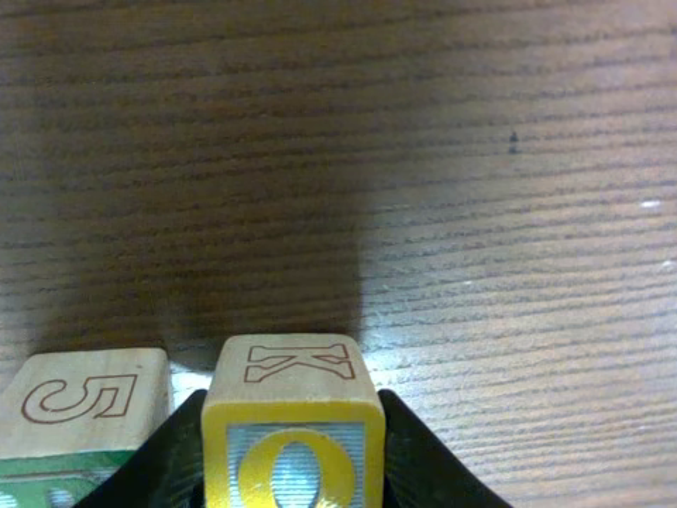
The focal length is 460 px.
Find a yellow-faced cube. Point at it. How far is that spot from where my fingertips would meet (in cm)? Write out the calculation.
Where the fingertips would meet: at (282, 416), depth ≈ 9.5 cm
Yellow-faced cube: at (291, 411), depth ≈ 7.4 cm
Forward = object depth - fingertip depth = 7.4 - 9.5 = -2.1 cm
Right of the fingertips ≈ 0.2 cm
Down from the fingertips ≈ -0.8 cm
Straight-line distance = sqrt(forward^2 + right^2 + down^2) = sqrt((-2.1)^2 + 0.2^2 + (-0.8)^2) = 2.3 cm
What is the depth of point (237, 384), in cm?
8.0
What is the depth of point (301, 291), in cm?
10.0
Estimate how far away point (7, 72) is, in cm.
7.8
